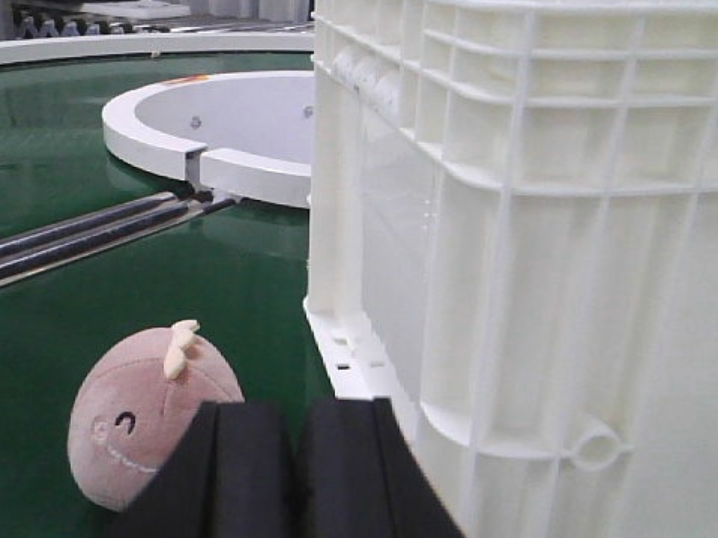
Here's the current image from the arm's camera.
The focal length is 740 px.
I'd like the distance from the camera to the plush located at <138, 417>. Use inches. The depth of the plush located at <138, 417> is 11.7 inches.
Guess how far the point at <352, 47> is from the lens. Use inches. The z-distance from the camera to the point at <352, 47> is 13.9 inches.
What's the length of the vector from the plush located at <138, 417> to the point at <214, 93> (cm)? Measured point to point, the plush located at <138, 417> and the point at <214, 93> are 90.2 centimetres apart.
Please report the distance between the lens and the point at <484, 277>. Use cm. The point at <484, 277> appears at a camera distance of 24.2 centimetres.
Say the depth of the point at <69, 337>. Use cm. The point at <69, 337> lies at roughly 46.3 centimetres from the camera.
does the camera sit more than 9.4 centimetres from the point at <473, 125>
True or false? True.
